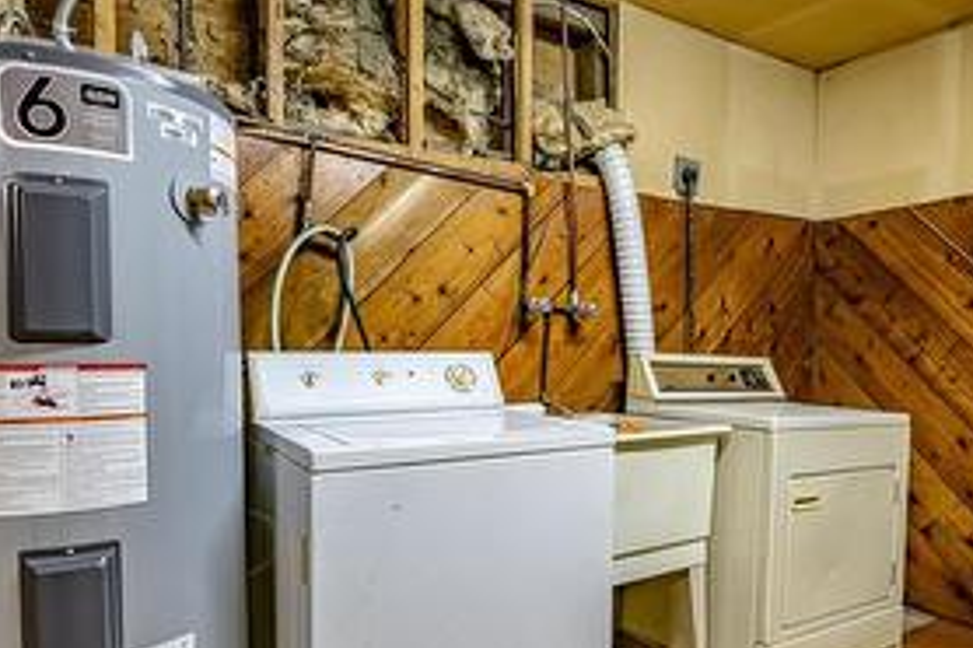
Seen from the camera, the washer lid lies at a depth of 1.59 m.
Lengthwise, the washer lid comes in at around 0.65 m.
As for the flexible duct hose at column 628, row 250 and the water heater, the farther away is the flexible duct hose.
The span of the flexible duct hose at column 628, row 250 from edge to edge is 0.09 m.
